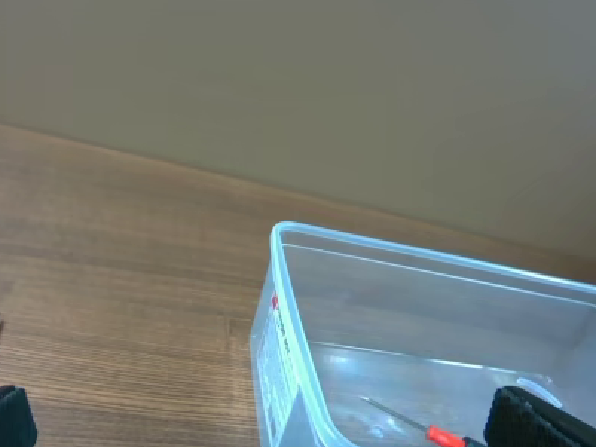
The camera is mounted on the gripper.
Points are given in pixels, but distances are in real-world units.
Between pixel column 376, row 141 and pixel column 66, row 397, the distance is 0.481 metres.
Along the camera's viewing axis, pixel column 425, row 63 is 0.592 metres out.
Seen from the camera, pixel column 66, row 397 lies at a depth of 0.268 metres.
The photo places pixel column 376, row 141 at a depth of 0.633 metres.
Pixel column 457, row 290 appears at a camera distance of 0.386 metres.
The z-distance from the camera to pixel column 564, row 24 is 0.596 metres.
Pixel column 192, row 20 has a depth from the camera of 0.523 metres.
